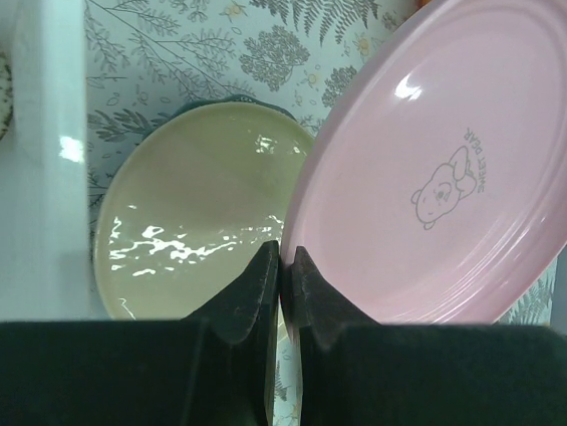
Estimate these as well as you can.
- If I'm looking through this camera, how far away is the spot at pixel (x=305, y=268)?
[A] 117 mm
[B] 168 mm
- A
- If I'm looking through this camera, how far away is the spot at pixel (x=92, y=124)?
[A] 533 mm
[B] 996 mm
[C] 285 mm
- C
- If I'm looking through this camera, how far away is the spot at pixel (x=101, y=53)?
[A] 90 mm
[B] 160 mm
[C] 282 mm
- C
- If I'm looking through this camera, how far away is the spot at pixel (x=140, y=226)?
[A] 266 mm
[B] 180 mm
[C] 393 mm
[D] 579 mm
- A
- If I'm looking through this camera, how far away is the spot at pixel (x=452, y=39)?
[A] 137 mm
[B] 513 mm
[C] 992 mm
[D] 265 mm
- A
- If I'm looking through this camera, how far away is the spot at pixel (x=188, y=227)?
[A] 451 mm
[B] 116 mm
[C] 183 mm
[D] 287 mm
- D
